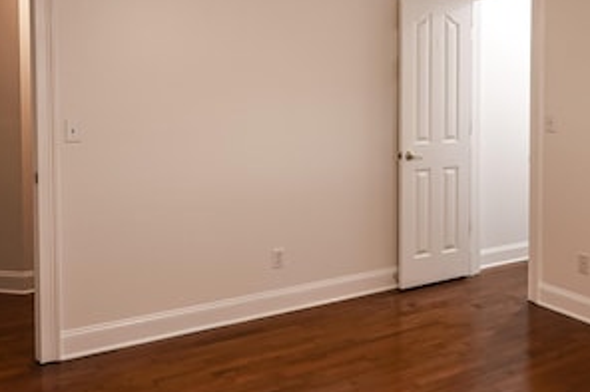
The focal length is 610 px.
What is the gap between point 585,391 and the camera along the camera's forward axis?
9.22ft

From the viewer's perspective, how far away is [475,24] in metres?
4.25

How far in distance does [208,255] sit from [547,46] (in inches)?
95.7

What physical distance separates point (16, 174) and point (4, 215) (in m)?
0.31

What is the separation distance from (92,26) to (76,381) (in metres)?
1.75

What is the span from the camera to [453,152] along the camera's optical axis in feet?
14.1

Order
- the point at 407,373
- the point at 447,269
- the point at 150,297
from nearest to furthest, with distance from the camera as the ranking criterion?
the point at 407,373 → the point at 150,297 → the point at 447,269

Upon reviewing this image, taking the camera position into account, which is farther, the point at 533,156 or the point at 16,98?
the point at 16,98

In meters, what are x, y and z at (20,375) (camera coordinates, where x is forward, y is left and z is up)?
(3.33, 1.30, -0.84)

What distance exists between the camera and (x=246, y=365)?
130 inches

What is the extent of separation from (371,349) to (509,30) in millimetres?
2891

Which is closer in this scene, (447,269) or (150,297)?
(150,297)

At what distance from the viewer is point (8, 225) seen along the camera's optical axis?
4691 mm

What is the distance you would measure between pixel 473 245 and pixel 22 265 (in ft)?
10.6

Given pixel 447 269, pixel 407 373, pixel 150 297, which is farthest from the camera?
pixel 447 269

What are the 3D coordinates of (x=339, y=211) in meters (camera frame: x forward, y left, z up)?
(4.13, -0.31, -0.09)

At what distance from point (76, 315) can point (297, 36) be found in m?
1.99

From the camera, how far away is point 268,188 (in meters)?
3.88

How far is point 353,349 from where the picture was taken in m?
3.40

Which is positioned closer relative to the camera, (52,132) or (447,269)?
(52,132)

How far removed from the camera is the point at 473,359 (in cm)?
319

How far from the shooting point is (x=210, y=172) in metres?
3.70

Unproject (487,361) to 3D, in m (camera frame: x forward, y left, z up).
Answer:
(3.17, -0.99, -0.83)
